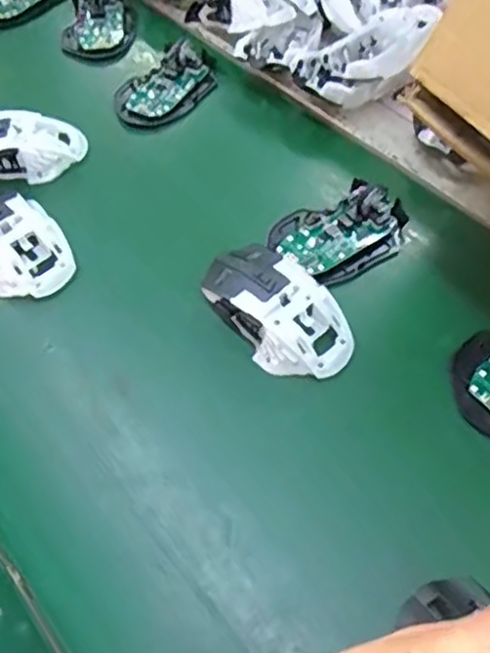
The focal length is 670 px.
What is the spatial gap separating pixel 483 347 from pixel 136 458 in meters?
0.24

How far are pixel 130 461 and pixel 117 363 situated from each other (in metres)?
0.07

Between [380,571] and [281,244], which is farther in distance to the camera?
[281,244]

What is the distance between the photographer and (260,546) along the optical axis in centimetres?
39.6

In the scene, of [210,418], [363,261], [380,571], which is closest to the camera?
[380,571]

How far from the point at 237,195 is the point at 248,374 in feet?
0.61

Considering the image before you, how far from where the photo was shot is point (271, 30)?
2.005 ft

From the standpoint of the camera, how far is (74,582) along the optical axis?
15.37 inches

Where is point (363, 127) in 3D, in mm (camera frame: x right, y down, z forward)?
(106, -178, 580)

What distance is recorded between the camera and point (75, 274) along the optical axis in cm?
50.4

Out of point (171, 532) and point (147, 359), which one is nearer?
point (171, 532)

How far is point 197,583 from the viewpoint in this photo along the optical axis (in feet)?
1.26

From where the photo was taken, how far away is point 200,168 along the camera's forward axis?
1.894ft

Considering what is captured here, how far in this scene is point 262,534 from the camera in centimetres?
40.0

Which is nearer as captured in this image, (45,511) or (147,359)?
(45,511)

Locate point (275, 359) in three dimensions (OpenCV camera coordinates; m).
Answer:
(0.021, 0.022, 0.449)

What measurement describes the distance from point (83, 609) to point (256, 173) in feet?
1.21

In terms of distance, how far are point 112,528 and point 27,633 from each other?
0.07m

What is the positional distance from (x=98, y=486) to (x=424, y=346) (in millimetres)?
230

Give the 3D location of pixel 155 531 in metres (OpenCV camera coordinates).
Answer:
(-0.051, 0.117, 0.398)

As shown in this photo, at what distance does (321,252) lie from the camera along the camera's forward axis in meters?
0.49

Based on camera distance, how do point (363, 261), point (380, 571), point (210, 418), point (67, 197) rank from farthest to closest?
point (67, 197) → point (363, 261) → point (210, 418) → point (380, 571)

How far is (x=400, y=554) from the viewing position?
1.296 ft
